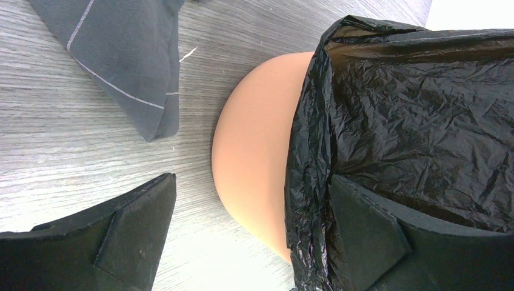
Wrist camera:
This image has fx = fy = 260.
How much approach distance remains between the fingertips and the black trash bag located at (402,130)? 0.6 centimetres.
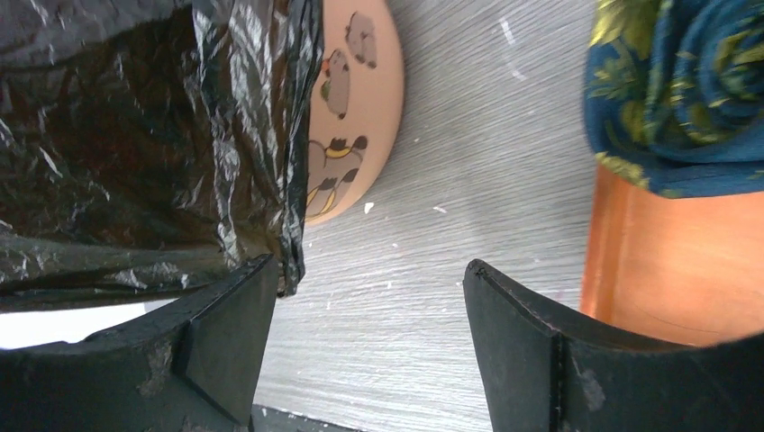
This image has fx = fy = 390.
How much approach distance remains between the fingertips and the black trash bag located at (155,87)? 3.4 centimetres.
